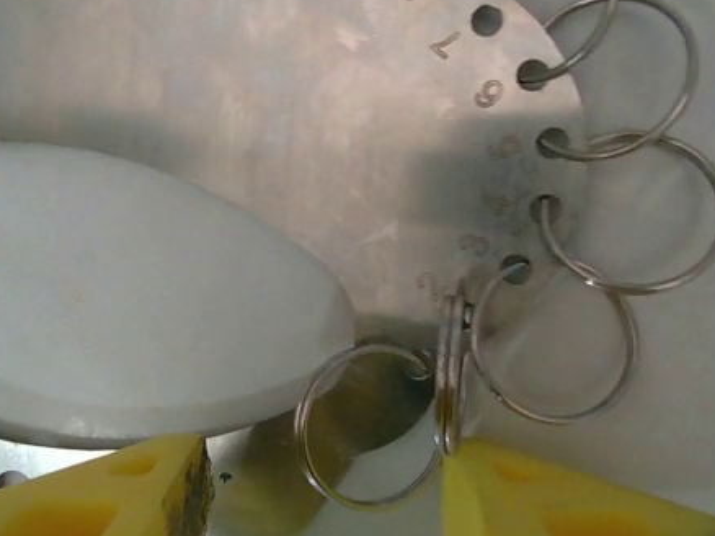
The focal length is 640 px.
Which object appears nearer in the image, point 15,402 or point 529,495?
point 529,495

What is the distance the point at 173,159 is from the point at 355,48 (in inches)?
1.38

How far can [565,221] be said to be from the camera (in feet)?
0.304

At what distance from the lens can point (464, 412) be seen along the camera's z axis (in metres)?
0.098

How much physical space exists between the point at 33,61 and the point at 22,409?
62mm

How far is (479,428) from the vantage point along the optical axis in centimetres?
9.9

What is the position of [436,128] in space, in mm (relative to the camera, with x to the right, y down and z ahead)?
(12, -21, 94)

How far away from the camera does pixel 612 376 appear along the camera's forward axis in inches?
3.73

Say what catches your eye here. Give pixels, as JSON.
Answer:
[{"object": "keyring", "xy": [452, 371]}]

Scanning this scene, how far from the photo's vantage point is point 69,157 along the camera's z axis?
0.107 metres

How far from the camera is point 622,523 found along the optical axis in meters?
0.073

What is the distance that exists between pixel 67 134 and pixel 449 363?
0.244 feet

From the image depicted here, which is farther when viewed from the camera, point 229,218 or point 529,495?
point 229,218

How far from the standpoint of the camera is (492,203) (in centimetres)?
9.4

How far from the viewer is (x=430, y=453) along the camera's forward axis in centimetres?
9.9

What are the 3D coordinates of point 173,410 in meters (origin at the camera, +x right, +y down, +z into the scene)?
(-0.031, 0.024, 0.107)

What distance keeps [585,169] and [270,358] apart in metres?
0.055
